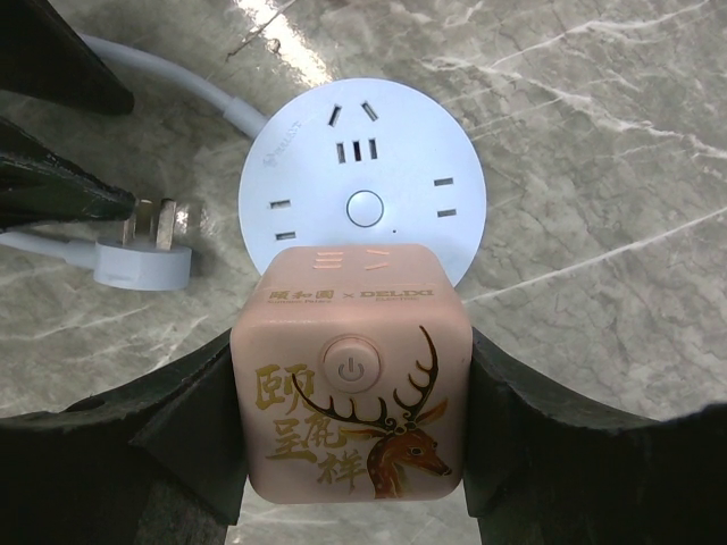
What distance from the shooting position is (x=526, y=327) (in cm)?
22.6

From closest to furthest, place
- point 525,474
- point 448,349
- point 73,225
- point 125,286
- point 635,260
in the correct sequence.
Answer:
1. point 525,474
2. point 448,349
3. point 125,286
4. point 73,225
5. point 635,260

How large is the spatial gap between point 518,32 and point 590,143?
2.42 inches

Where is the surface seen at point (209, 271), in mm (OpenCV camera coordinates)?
(-76, 1, 208)

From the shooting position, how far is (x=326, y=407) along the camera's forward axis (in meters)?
0.104

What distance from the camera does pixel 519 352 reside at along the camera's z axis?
0.750 feet

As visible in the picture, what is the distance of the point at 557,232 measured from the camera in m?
0.218

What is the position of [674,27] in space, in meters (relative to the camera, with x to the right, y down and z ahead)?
(0.140, -0.112, 0.205)

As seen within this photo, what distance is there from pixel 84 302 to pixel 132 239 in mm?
47

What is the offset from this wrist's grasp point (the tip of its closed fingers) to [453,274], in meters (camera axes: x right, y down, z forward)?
(0.039, -0.017, 0.038)

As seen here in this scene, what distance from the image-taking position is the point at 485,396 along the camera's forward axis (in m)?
0.095

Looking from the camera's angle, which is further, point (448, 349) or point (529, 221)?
point (529, 221)

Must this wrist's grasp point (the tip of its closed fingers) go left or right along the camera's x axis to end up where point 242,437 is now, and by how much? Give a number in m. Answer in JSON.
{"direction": "left", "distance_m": 0.029}

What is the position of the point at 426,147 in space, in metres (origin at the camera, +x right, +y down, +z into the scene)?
(0.022, -0.049, 0.176)

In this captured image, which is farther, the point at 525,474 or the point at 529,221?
the point at 529,221

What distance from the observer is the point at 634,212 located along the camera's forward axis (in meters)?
0.220

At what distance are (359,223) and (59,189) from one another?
10.2cm

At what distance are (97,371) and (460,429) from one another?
0.186 metres

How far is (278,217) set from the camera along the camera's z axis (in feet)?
0.582

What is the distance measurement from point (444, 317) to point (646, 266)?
0.177 m

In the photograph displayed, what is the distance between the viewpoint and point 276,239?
17.9cm

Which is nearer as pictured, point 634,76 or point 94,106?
point 94,106

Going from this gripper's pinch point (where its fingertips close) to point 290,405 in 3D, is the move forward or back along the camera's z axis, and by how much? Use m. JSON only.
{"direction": "back", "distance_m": 0.045}

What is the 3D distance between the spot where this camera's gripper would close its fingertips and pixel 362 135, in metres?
0.075

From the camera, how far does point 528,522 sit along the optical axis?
0.073 meters

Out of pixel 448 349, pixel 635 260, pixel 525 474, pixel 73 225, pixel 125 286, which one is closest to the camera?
pixel 525 474

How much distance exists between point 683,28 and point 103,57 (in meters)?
0.259
